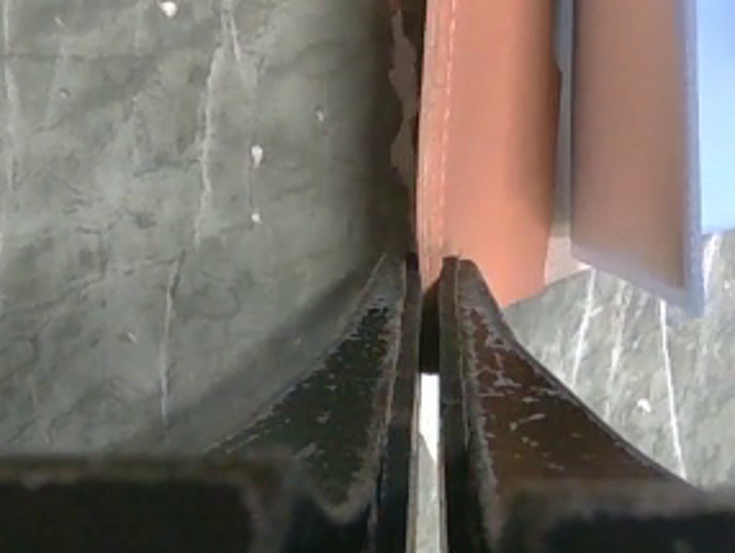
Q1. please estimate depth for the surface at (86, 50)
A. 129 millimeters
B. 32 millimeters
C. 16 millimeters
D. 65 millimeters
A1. A

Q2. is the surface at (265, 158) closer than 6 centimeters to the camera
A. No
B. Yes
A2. A

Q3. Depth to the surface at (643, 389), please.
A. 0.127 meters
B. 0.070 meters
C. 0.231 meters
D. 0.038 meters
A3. C

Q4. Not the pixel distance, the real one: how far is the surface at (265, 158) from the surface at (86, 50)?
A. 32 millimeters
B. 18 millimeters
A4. A

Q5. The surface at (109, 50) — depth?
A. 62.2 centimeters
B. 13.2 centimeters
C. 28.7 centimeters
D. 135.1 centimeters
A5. B

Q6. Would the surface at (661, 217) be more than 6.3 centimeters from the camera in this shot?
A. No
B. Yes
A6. B

